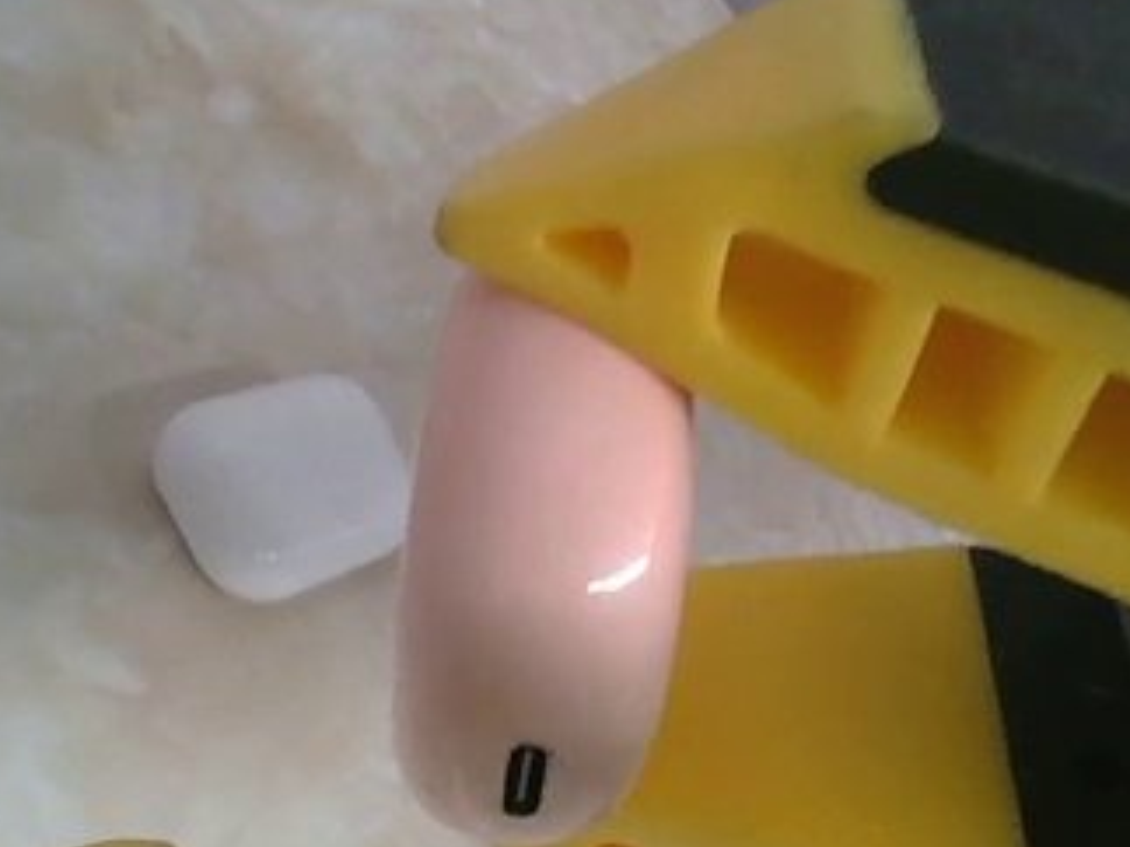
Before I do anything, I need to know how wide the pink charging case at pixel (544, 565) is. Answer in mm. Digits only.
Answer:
20
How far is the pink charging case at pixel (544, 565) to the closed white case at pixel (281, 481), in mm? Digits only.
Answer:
199
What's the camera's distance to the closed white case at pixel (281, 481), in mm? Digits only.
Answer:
284
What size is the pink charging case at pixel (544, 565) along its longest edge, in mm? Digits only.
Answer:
39
